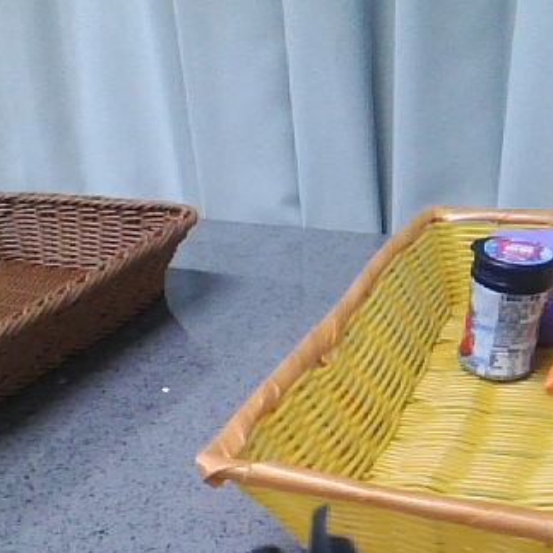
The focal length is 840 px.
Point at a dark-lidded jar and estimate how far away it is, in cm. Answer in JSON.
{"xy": [512, 269], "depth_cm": 48.2}
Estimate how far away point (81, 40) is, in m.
0.866
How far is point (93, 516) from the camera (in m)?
0.437
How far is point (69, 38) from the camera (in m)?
0.879
